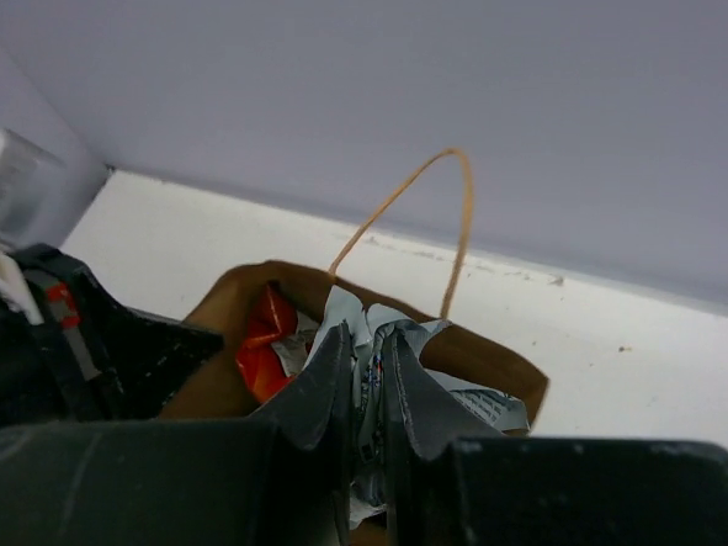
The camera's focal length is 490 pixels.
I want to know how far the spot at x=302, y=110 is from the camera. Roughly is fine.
51 centimetres
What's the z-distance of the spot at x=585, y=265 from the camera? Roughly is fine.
56 centimetres
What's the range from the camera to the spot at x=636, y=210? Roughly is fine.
47 centimetres
